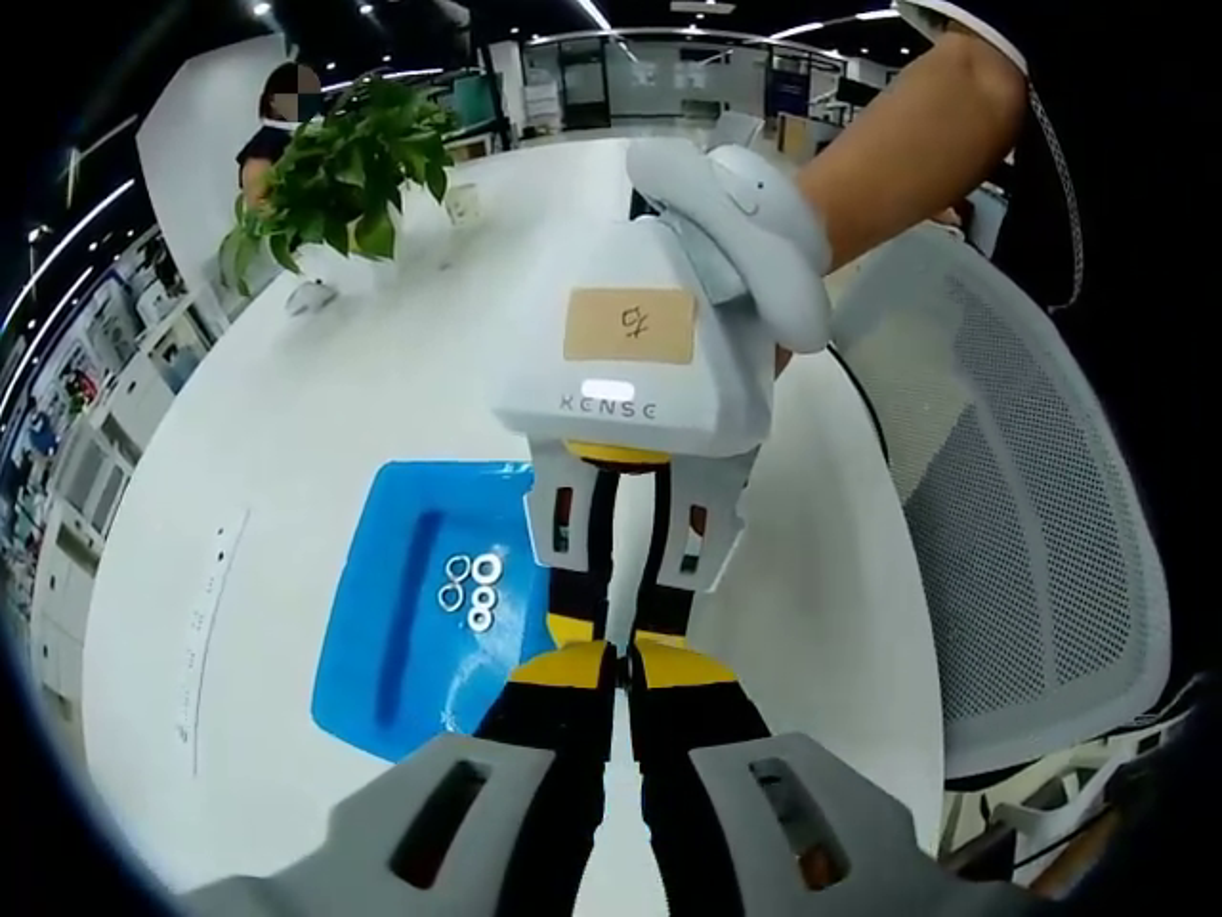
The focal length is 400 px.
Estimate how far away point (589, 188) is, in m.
0.717
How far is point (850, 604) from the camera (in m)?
0.206
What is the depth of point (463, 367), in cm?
35.9
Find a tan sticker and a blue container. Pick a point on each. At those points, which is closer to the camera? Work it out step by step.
Tan sticker: at (642, 325), depth ≈ 7.4 cm
Blue container: at (405, 677), depth ≈ 19.1 cm
Compare the depths: 7.4 < 19.1
Closer to the camera: tan sticker
